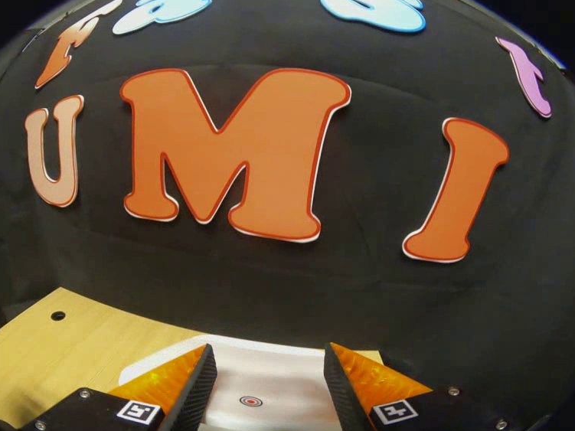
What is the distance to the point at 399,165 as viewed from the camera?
1.127ft

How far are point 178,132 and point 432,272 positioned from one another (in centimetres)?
53.2

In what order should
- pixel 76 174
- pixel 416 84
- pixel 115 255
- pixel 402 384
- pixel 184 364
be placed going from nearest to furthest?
1. pixel 402 384
2. pixel 184 364
3. pixel 416 84
4. pixel 76 174
5. pixel 115 255

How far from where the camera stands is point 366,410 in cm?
6.2

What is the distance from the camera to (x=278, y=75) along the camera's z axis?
0.300 meters

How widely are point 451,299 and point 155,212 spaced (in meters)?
0.645

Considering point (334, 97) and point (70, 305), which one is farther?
point (70, 305)

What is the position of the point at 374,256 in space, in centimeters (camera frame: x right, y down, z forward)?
(15.3, 7.9, 40.8)

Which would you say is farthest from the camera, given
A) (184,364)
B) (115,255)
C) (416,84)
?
(115,255)

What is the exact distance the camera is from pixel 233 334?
0.520 metres

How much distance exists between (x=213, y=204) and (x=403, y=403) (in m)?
0.378

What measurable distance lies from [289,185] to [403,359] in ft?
1.956

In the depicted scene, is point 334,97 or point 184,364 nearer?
point 184,364

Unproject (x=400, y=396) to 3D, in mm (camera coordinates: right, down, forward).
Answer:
(51, 84, 68)

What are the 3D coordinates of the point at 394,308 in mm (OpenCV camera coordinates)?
(231, 213, 449)

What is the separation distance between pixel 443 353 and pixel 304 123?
0.715m

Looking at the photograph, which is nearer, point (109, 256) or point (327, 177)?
point (327, 177)

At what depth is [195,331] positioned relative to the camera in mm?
529

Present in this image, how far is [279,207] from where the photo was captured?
380 mm

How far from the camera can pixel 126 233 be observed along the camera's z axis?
16.71 inches

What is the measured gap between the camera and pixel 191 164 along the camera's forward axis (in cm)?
35.9

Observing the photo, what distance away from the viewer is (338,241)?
40.1 centimetres

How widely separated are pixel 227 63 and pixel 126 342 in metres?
0.713
